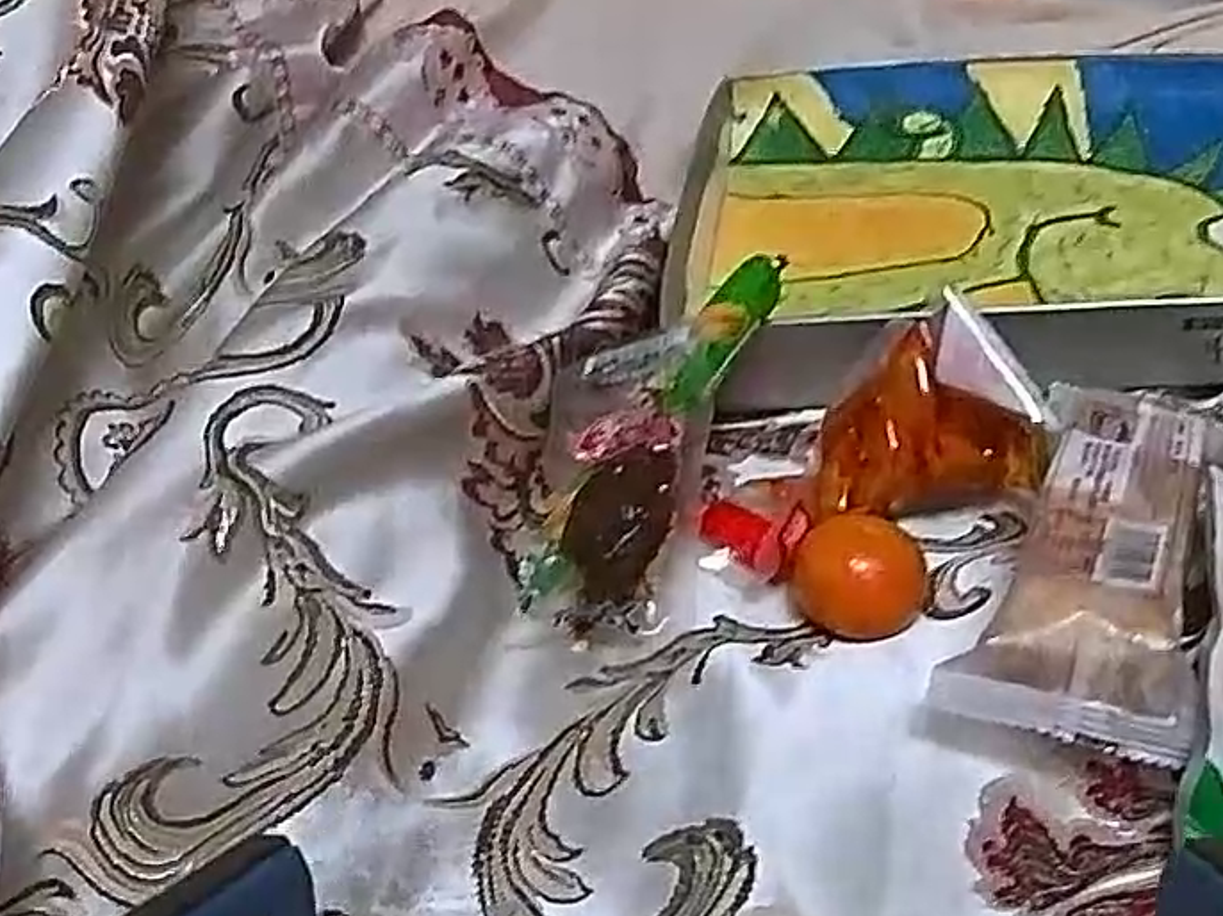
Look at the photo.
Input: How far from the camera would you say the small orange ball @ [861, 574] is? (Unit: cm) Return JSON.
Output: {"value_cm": 33}
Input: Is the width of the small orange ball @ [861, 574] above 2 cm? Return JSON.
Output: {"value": true}
